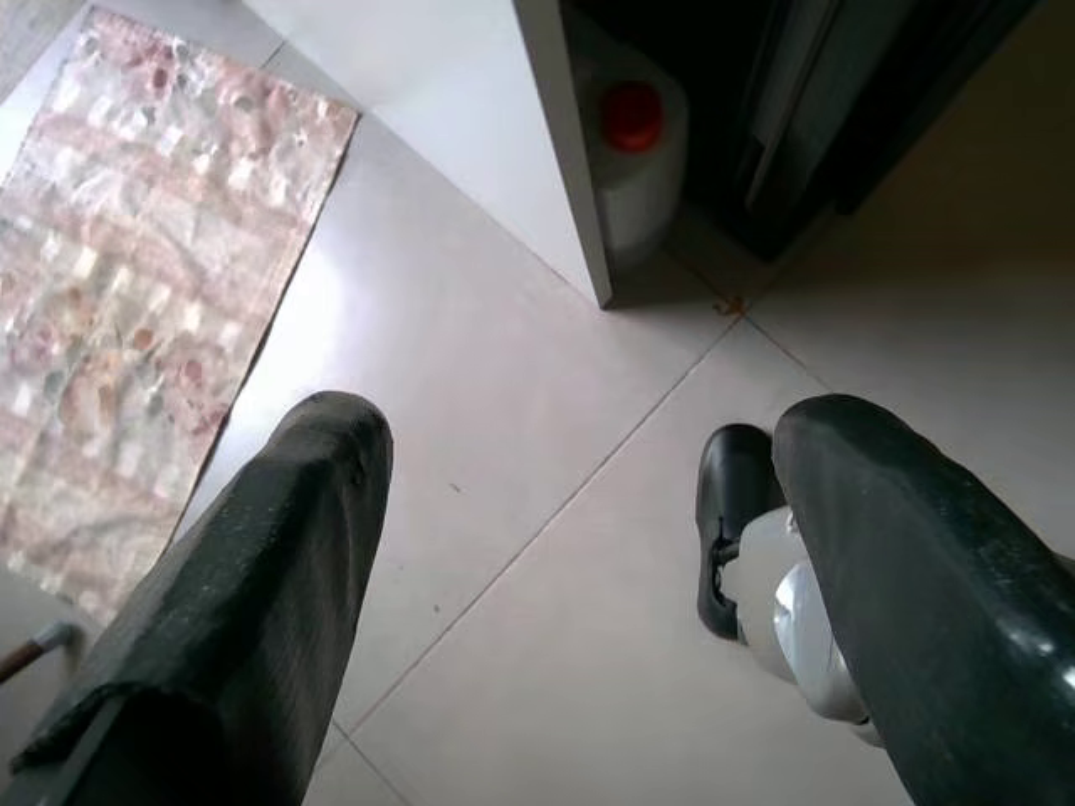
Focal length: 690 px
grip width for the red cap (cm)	4
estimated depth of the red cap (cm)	45
